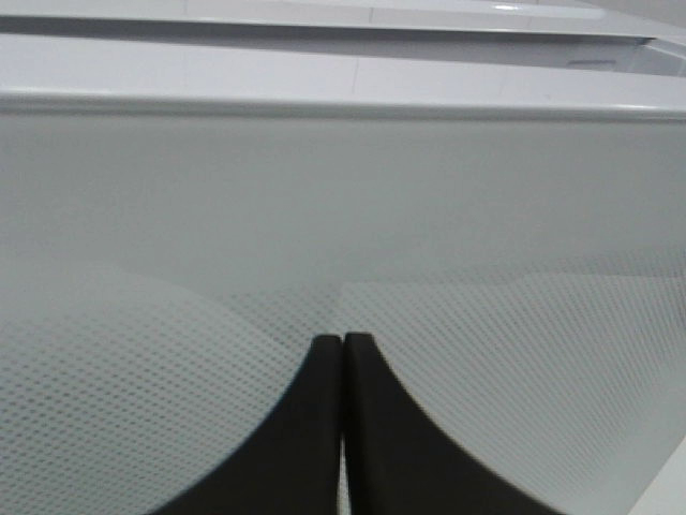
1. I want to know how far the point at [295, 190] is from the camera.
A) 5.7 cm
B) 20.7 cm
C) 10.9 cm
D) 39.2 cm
C
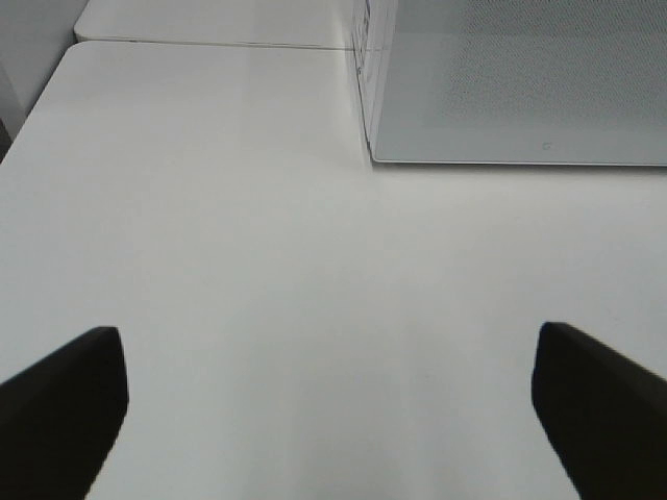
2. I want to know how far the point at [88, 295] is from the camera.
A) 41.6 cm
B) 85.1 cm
A
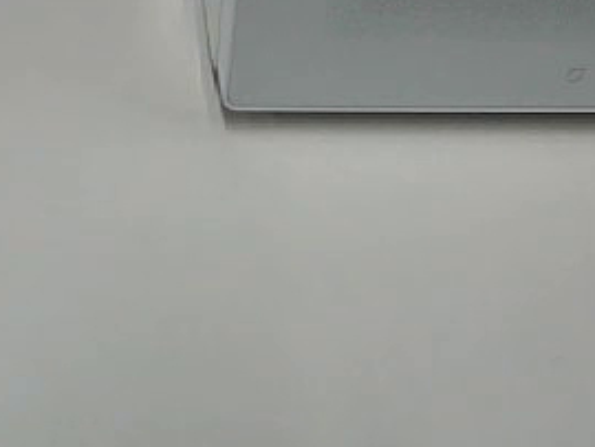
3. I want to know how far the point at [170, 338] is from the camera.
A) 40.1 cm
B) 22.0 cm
A
